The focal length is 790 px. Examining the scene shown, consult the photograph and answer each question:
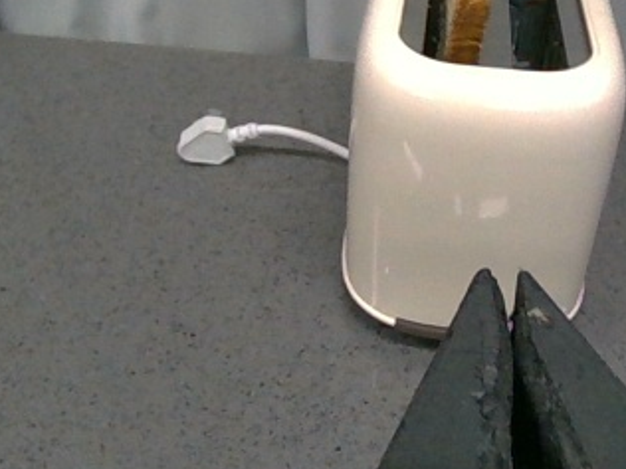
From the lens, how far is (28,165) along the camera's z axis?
0.57m

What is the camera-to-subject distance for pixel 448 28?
34.4 cm

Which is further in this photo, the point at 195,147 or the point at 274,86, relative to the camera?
the point at 274,86

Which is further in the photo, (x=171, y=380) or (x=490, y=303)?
(x=171, y=380)

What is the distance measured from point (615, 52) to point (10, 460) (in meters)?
0.34

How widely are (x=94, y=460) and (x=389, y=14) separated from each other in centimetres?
25.1

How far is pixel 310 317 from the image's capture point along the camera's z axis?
0.45 meters

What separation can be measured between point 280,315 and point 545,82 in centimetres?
20.5

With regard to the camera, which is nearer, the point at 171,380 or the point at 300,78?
the point at 171,380

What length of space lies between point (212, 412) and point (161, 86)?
321mm

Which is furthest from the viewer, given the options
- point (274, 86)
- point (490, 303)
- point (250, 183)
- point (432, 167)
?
point (274, 86)

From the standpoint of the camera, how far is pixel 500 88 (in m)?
0.33

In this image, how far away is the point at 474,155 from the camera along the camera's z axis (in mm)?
344

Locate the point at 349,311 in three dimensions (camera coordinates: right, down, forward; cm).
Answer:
(2.2, 4.3, 45.6)

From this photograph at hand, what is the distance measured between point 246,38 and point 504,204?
0.39 m

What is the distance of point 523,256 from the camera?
37.9 centimetres

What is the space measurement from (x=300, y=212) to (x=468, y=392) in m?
0.45

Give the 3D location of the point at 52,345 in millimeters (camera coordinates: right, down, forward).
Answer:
(-136, 57, 447)

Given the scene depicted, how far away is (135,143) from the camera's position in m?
0.59

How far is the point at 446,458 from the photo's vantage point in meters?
0.07

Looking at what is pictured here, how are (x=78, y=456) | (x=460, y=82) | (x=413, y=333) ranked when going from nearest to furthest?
(x=460, y=82) < (x=78, y=456) < (x=413, y=333)

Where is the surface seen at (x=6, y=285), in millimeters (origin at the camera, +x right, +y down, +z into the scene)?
(-173, 28, 483)

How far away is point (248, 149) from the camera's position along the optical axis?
1.894 feet
